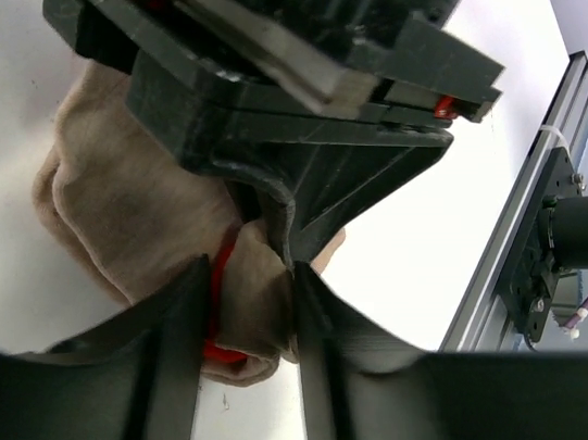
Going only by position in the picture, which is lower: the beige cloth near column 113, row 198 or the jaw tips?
The jaw tips.

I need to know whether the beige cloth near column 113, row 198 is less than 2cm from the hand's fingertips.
No.

